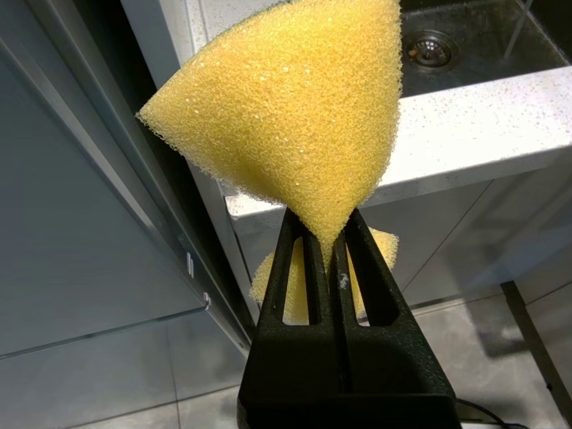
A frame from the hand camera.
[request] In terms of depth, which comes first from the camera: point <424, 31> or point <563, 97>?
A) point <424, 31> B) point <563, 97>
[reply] B
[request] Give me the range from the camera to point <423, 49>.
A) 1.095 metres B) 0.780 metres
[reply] B
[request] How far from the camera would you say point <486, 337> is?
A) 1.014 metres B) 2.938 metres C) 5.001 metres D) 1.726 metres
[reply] A
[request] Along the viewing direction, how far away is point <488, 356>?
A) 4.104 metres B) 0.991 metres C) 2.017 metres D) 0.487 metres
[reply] B
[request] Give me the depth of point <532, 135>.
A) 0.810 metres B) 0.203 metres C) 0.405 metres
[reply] C
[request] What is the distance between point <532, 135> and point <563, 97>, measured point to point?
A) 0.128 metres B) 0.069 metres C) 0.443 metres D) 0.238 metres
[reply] B
